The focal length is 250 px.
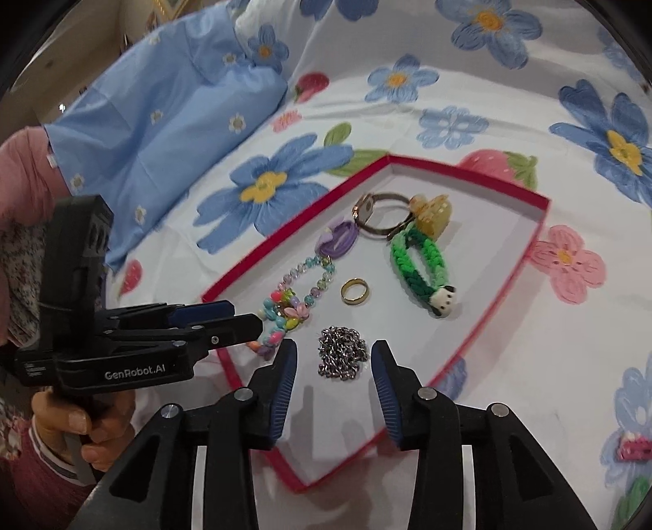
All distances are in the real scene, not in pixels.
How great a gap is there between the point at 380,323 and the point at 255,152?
0.464m

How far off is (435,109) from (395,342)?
36.5 centimetres

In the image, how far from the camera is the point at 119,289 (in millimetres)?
387

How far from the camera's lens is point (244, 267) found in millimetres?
257

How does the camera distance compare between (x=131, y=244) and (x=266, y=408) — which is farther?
(x=131, y=244)

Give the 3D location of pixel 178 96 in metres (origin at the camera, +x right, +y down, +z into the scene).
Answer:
(-0.439, -0.511, 0.536)

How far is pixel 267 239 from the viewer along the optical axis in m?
0.263

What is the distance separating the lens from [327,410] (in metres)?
0.145

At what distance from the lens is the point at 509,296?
0.146m

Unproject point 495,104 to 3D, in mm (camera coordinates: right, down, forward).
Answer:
(260, -255, 268)

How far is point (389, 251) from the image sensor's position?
0.220 meters

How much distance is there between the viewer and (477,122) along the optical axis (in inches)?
10.84

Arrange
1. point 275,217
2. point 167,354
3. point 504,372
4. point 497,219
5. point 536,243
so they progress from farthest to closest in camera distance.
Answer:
point 275,217, point 497,219, point 536,243, point 504,372, point 167,354

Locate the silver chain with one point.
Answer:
[342,357]

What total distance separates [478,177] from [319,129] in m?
0.327

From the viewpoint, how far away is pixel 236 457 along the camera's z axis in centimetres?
4.9

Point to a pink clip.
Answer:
(636,451)

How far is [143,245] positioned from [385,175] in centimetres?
49.5

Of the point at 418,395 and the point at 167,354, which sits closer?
the point at 418,395
